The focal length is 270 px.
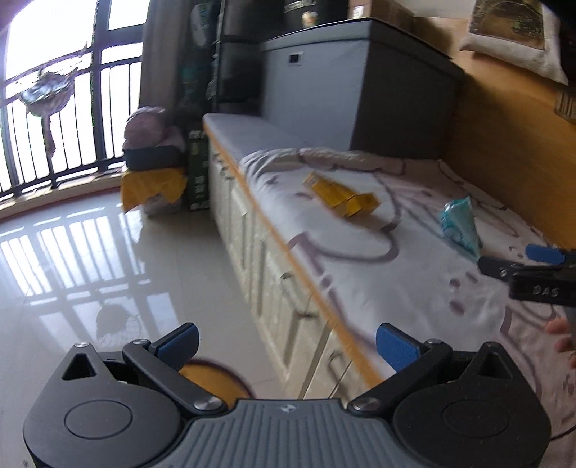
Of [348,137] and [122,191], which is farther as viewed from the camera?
[122,191]

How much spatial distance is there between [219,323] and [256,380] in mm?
241

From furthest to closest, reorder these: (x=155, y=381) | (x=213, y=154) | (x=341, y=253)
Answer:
(x=213, y=154)
(x=341, y=253)
(x=155, y=381)

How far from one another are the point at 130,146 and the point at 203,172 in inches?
15.88

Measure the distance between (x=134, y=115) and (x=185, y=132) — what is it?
364mm

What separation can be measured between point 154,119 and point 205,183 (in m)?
0.437

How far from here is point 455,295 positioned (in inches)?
10.24

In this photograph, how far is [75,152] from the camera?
131.1 centimetres

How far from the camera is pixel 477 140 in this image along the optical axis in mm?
545

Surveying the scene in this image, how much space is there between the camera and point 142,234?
46.96 inches

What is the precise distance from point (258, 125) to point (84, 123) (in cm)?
140.5

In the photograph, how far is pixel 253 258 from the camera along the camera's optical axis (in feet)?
2.232

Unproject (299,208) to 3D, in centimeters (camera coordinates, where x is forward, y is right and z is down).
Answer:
(36.1, 1.6, -7.3)

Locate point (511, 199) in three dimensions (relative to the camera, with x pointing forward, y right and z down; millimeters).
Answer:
(500, 577, -162)

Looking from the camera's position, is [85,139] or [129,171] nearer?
[129,171]

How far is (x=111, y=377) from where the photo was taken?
0.207ft

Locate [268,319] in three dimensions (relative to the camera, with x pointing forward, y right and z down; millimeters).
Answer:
(646, -48, 140)

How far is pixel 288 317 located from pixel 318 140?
467mm

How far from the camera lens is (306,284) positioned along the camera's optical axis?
332 mm

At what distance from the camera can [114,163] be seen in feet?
5.043

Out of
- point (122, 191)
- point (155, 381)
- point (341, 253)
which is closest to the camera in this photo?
point (155, 381)

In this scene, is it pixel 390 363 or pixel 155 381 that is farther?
pixel 390 363

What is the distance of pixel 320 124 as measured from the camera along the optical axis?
0.634 meters
